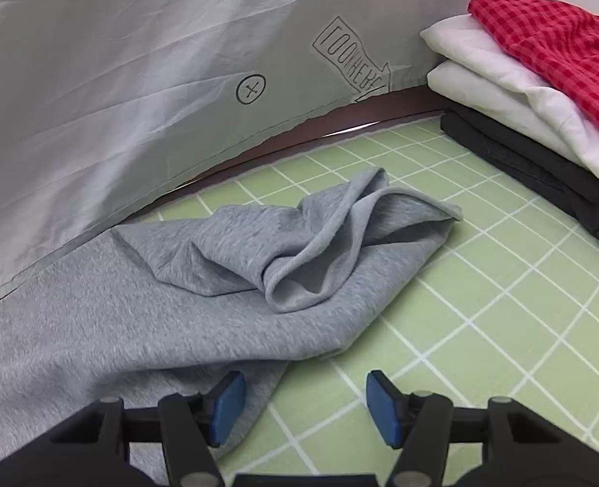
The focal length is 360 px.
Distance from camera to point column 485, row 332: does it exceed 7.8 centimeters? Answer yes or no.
Yes.
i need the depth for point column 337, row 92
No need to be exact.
Point column 337, row 92 sits about 33 centimeters away.
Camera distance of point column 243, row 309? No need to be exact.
Its depth is about 18 centimeters.
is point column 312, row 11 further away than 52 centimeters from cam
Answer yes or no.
No.
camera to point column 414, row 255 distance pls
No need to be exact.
Depth: 20 centimeters.
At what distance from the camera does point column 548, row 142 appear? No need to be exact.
Depth: 25 centimeters.
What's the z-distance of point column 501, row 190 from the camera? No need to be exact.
Estimated at 28 centimeters.
